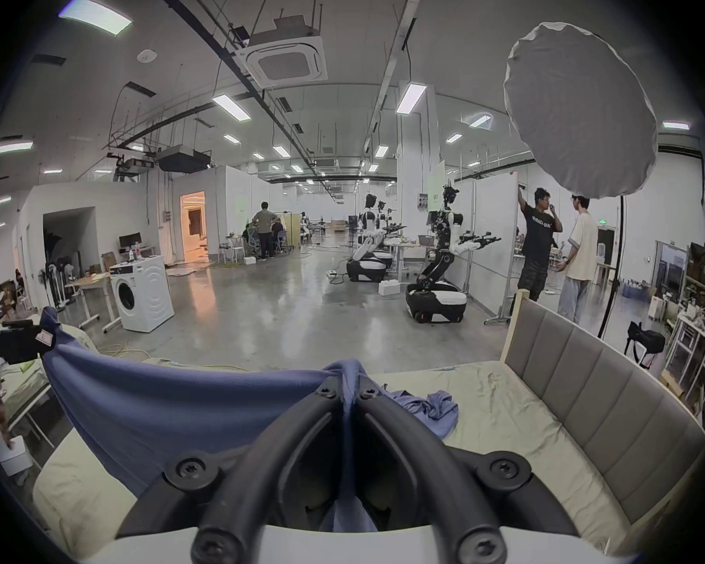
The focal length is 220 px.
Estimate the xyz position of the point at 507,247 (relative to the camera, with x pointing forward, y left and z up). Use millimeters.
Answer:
(2157, -1796, 412)

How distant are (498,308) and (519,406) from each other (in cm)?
208.8

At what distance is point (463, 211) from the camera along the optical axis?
321.1 cm

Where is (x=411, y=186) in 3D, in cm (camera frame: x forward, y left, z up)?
(550.0, -159.1, 257.0)

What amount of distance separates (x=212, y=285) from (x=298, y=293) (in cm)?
193.4

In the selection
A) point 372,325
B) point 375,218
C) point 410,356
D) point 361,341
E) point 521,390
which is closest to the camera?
point 521,390

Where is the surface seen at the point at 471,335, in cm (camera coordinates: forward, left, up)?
(212.4, -127.7, -56.5)

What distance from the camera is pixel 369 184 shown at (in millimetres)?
6927

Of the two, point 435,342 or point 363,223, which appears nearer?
point 435,342

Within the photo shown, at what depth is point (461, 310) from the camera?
7.732 ft

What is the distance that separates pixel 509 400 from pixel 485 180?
2.830 m

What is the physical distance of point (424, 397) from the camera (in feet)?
2.518

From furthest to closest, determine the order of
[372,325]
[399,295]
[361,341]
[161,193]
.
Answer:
[161,193] → [399,295] → [372,325] → [361,341]

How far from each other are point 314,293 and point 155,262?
235.7cm

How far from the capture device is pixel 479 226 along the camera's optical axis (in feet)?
9.100

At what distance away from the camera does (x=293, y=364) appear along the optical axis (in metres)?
1.692

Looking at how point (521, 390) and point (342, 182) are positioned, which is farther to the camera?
point (342, 182)

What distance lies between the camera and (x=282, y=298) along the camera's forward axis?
10.594ft

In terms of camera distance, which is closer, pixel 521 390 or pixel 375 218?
pixel 521 390

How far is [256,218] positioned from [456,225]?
18.121 feet

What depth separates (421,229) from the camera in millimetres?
5711

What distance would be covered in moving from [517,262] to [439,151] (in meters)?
4.435

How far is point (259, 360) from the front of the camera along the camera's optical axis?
170.7 cm
